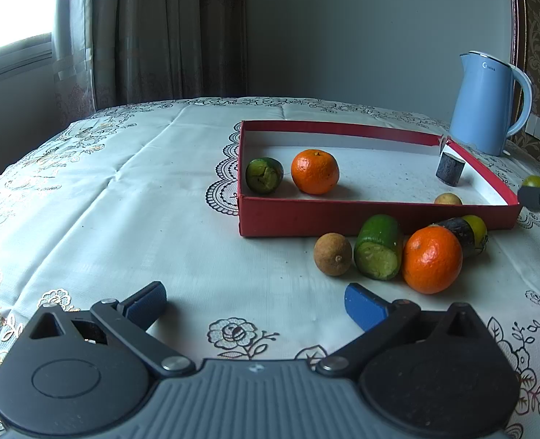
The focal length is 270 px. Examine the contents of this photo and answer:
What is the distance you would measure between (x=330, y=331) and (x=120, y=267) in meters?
0.139

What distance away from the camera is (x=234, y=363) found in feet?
0.202

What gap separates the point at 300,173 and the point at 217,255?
0.101 m

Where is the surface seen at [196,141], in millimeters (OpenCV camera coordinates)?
(-99, -106, 350)

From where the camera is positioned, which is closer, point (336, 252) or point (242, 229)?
point (336, 252)

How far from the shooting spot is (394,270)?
0.508ft

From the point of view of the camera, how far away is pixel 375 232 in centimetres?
16.3

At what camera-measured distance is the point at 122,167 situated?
28.4cm

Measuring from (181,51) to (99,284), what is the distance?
92.3 cm

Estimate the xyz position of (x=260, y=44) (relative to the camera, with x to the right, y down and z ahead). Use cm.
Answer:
(-3.7, -83.7, 110.7)

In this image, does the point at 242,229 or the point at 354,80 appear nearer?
the point at 242,229

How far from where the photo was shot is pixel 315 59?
1.068 m

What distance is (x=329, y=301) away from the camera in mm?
151

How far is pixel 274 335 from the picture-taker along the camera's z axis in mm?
131

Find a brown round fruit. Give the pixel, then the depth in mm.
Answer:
(333, 254), 157 mm

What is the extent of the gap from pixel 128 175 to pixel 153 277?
0.534 feet

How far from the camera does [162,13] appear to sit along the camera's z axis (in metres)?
0.638

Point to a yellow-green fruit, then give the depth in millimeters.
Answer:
(476, 226), 171 millimeters

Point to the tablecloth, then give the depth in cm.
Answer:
[117,208], 21.9 cm

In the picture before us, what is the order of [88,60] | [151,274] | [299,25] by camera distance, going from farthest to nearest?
[299,25] → [88,60] → [151,274]
